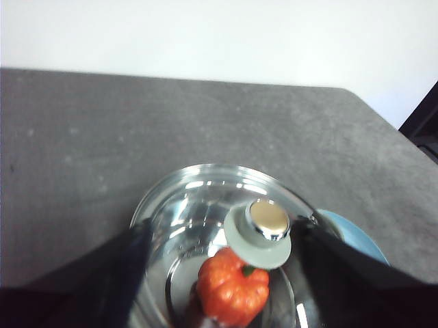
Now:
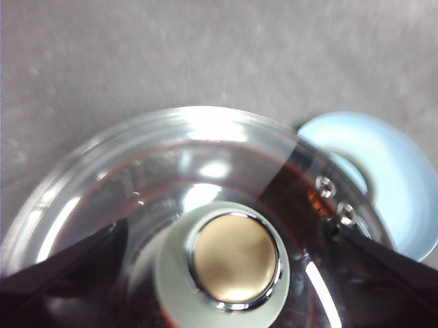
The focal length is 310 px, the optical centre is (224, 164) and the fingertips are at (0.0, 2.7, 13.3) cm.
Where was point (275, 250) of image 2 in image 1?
[287, 218]
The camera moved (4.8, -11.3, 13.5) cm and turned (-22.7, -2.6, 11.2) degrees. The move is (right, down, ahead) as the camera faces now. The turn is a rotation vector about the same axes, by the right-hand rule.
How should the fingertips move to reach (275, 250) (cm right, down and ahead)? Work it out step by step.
Match in image 1: (287, 218)
Lens distortion: small
With the camera's turn undone = (287, 218) rotated by (22.7, 2.6, -11.2) degrees = (300, 79)
Parallax in y = 79 - 250 = -171 px
Pixels from centre = 79 - 164 = -85 px
Depth = (focal length * move down - pixels from centre * move ahead) / parallax = (310 * (-11.3) - (-85) * 13.5) / (-171) = (-3503 - (-1147.5)) / (-171) = -2355.5 / (-171) = 13.8 cm
Right of the camera = (x - centre x) * depth / focal length = (275 - 224) * 13.8 / 310 = 2.3 cm
Down from the camera = (y - centre y) * depth / focal length = (250 - 164) * 13.8 / 310 = 3.8 cm
Offset = (right, down, depth) - fingertips = (2.3, 3.8, 13.8) - (0.0, 2.7, 13.3) = (2.3, 1.1, 0.5) cm
Between the fingers? maybe
